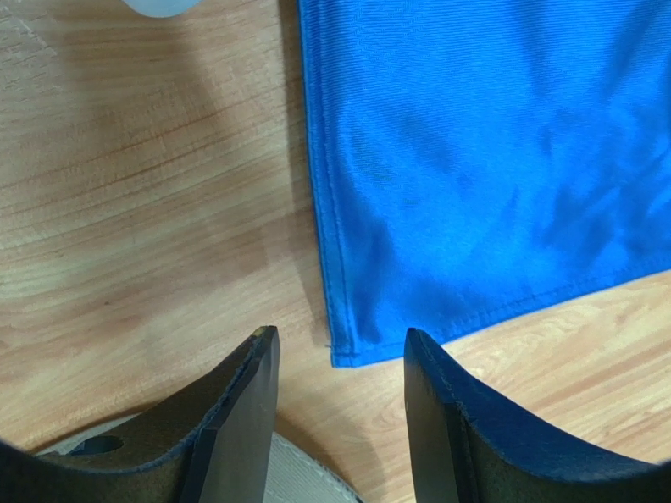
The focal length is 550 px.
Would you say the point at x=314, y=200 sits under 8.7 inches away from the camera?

Yes

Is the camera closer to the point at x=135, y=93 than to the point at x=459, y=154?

Yes

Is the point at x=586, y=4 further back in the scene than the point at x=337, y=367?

No

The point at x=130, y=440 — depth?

2.9 inches

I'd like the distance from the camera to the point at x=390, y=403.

8.5 inches

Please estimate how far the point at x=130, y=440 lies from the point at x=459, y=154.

5.0 inches

